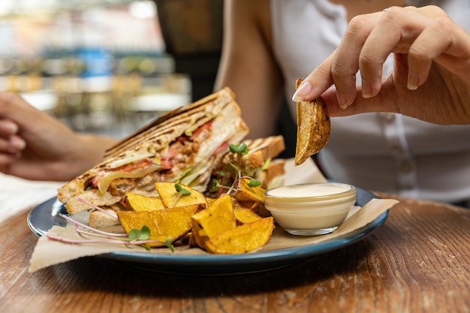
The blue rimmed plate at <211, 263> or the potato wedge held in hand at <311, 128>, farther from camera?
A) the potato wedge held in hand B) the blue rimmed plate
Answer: A) the potato wedge held in hand
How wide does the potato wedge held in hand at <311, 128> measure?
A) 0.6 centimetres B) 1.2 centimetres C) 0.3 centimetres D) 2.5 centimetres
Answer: D) 2.5 centimetres
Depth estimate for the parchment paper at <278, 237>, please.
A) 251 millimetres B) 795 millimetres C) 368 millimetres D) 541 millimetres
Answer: D) 541 millimetres
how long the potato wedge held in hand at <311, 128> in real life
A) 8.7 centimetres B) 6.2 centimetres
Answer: B) 6.2 centimetres
